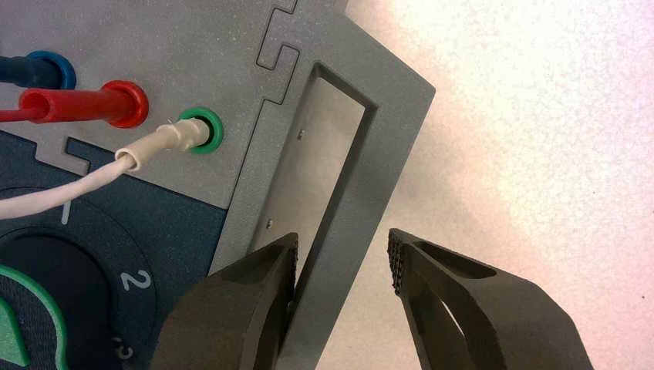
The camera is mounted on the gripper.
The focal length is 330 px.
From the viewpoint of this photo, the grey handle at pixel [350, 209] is 10.6 cm away.
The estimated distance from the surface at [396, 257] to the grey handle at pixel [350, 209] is 3.6 cm.
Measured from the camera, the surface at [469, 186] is 19.2 cm away.
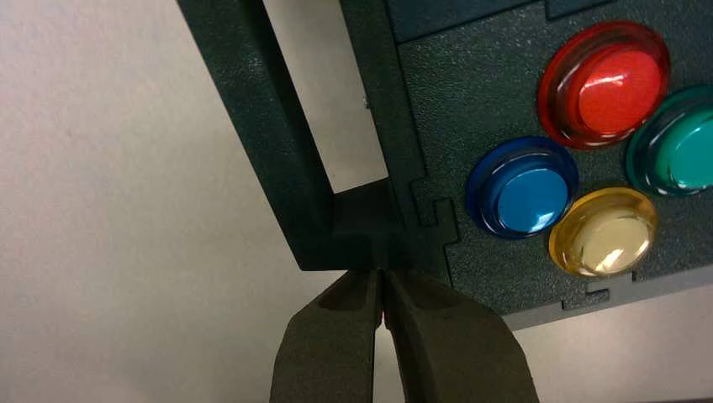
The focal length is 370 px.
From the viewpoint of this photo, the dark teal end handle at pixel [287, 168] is 9.9 cm away.
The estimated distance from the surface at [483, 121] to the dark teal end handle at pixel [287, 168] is 5.6 cm.
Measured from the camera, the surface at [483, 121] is 10.1 cm away.
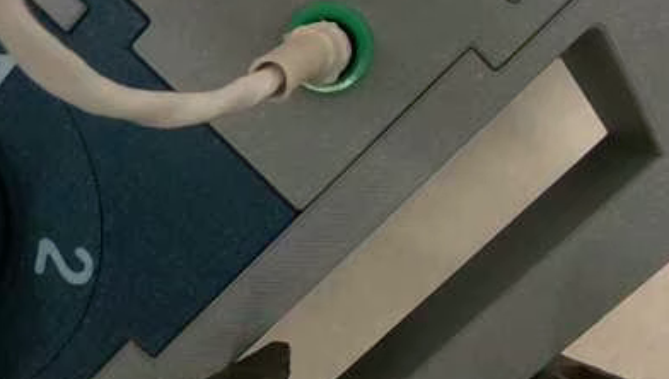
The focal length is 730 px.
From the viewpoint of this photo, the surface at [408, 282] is 21.1 cm away.
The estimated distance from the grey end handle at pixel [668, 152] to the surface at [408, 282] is 11.6 cm.
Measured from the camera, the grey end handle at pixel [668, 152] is 10.2 cm away.
